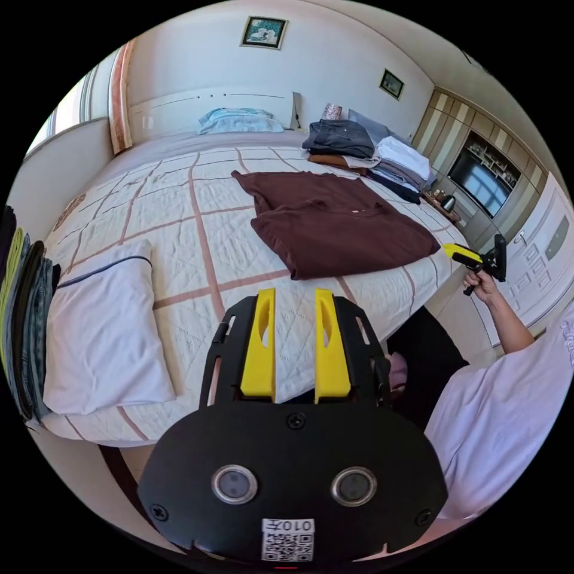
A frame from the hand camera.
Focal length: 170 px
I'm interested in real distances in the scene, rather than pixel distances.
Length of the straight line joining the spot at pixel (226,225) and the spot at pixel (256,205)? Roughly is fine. approx 10 centimeters
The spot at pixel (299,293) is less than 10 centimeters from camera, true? nope
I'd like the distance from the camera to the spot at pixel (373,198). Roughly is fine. Roughly 52 centimeters.
